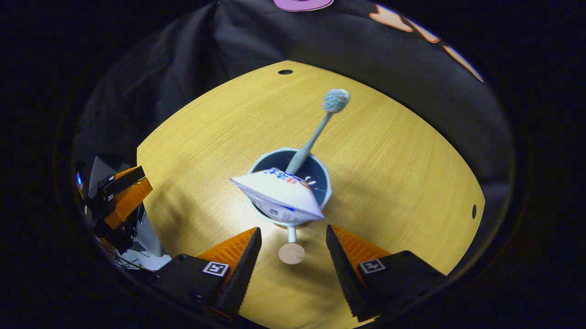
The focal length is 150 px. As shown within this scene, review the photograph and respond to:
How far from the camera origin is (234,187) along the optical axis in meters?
0.25

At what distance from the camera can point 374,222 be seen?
0.20 metres

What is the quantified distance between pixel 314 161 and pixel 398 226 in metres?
0.20

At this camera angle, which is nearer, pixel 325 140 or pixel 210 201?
pixel 210 201

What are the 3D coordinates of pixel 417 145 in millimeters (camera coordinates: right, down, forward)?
(299, -63, 253)

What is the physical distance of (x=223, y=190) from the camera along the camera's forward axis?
245 mm

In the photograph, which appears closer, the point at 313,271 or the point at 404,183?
the point at 313,271

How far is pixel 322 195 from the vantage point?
137 mm

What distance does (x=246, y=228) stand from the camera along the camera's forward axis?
0.21 metres

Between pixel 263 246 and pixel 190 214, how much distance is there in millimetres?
165

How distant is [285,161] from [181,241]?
0.29 metres

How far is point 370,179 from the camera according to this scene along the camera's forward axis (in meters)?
0.23

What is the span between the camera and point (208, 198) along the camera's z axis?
0.788 feet

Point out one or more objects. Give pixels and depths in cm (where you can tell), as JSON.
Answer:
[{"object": "toothbrush", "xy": [321, 127]}, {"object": "cup", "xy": [316, 169], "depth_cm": 15.3}, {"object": "tube", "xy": [279, 194]}]

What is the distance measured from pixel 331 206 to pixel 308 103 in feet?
0.90

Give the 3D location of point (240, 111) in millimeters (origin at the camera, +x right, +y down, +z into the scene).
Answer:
(-136, -168, 338)

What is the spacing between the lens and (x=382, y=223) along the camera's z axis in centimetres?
19.4
